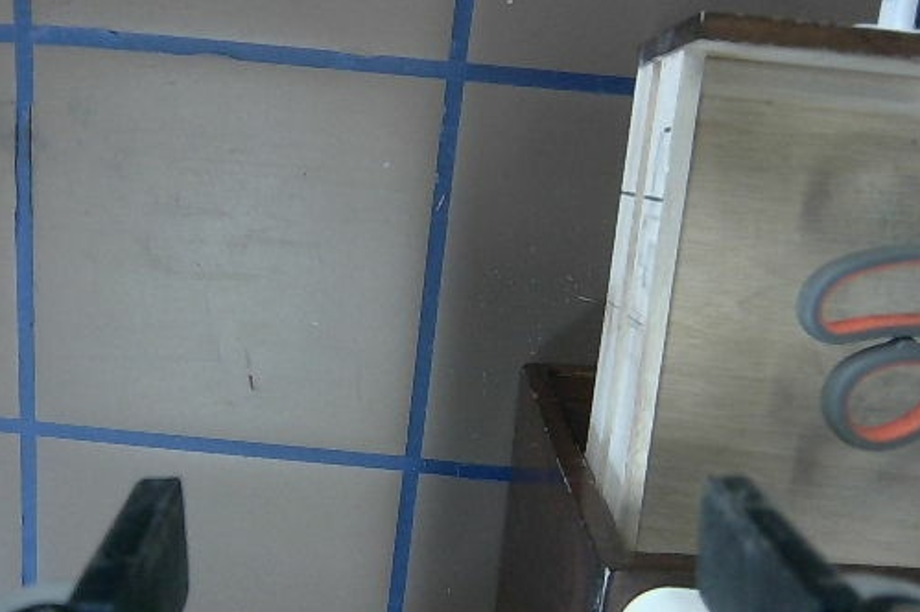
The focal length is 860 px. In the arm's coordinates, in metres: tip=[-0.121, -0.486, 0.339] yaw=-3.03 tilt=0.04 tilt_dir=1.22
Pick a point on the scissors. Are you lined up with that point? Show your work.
Scissors: pixel (900, 353)
Spot straight below the gripper: (424, 200)
Gap right in the image ~ 0.205 m
Gap up in the image ~ -0.049 m
Image right, in the arm's axes = (cos(yaw), sin(yaw)) = (cos(-3.03), sin(-3.03)) = (-0.994, -0.111)
Image up, in the arm's axes = (-sin(yaw), cos(yaw)) = (0.111, -0.994)
Move = gap right * image right + gap up * image up = 0.205 * (-0.994, -0.111) + (-0.049) * (0.111, -0.994) = (-0.209, 0.026) m
New position = tip + move = (-0.121, -0.486) + (-0.209, 0.026) = (-0.330, -0.460) m
Length of the move = sqrt((-0.209)**2 + 0.026**2) = 0.211 m
Lined up (within 0.02 m)? 0.211 >= 0.02, so no
